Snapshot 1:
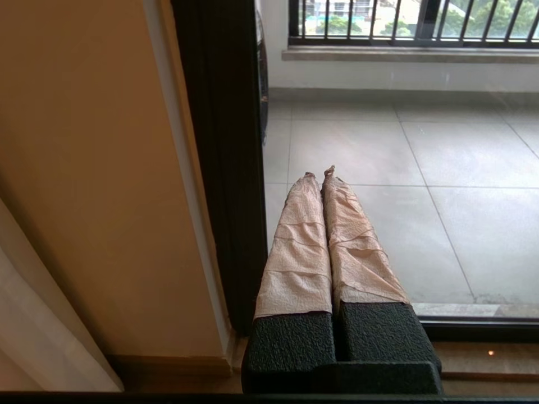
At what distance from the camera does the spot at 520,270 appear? 125.0 centimetres
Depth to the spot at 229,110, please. 55.3 centimetres
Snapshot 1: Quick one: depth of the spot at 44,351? 64.0 centimetres
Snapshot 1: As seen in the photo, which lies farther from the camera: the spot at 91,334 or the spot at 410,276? the spot at 410,276
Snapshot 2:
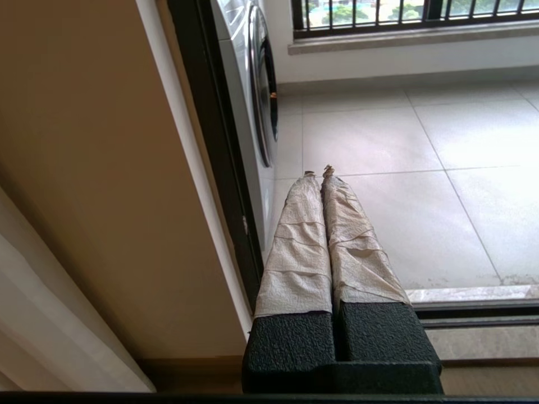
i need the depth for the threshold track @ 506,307 100.2 centimetres
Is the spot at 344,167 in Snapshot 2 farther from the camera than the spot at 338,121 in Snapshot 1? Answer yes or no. no
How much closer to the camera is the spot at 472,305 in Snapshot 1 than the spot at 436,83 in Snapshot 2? 88.7 centimetres
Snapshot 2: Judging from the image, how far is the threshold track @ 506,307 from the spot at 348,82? 155.8 centimetres
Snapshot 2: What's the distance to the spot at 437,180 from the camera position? 151.4 centimetres
